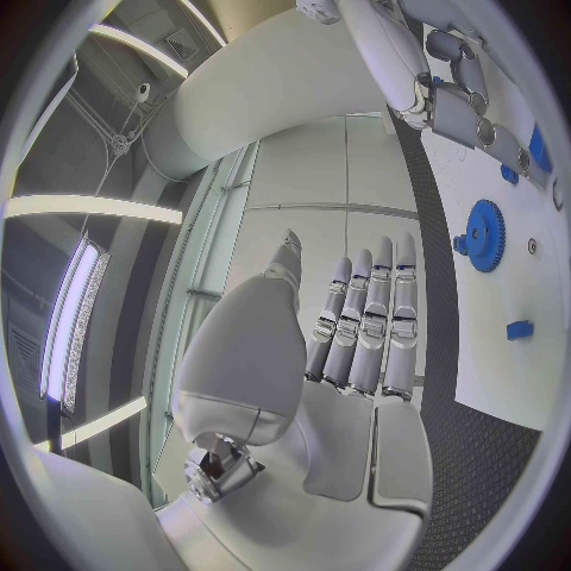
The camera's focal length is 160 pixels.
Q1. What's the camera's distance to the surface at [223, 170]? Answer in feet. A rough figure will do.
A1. 6 feet

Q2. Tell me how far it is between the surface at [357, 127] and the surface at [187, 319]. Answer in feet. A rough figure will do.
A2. 8 feet

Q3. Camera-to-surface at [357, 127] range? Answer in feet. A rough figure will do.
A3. 4 feet

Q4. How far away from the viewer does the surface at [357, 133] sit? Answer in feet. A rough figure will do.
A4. 4 feet

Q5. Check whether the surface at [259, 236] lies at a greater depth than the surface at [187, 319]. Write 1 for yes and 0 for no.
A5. 0

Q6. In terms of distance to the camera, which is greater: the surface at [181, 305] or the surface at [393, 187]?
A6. the surface at [181, 305]

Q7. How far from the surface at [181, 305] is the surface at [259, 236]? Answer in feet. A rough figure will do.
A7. 4 feet

